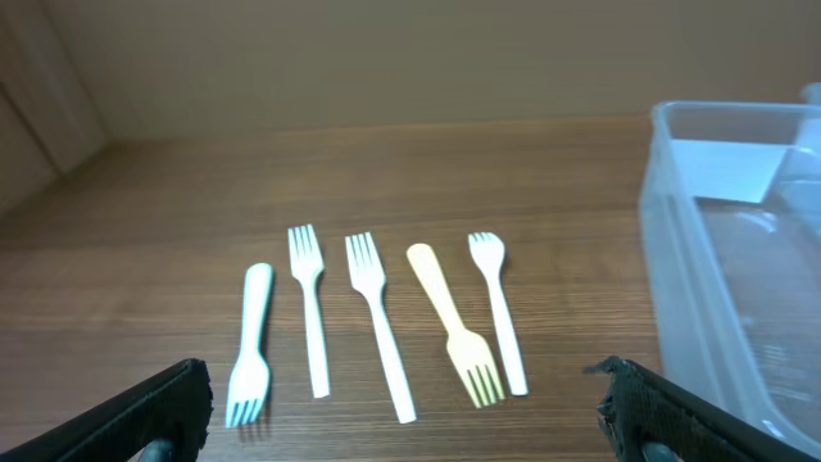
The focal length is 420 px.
> The white fork at (x=305, y=257) left of the gripper?
yes
> Are my fingertips within 0.2 meters of the pale handle at (x=420, y=252)?
no
> Can you tell how far the white fork at (x=305, y=257) is from the camera? (Unit: m) No need to be exact.
0.38 meters
